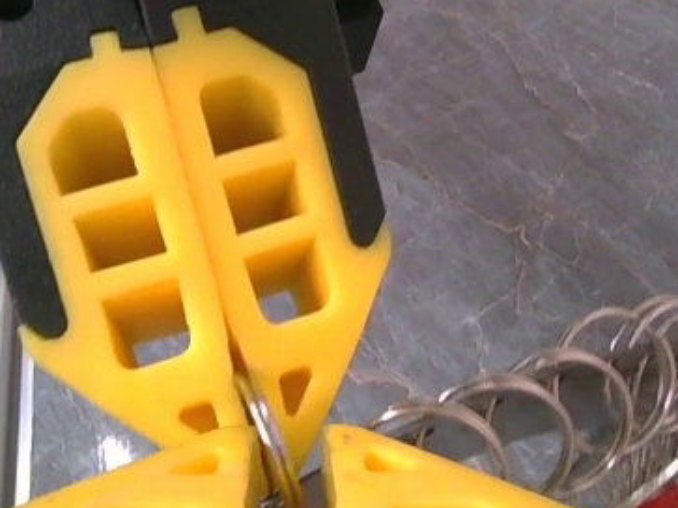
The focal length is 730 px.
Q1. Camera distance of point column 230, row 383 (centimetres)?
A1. 9.9 cm.

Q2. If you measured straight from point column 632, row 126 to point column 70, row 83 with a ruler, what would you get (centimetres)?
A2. 34.1 cm.

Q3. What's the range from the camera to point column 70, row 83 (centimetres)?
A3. 9.3 cm.

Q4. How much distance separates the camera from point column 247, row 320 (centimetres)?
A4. 10.0 cm.

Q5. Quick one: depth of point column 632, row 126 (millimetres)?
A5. 377 mm.

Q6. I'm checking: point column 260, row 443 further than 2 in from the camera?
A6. Yep.

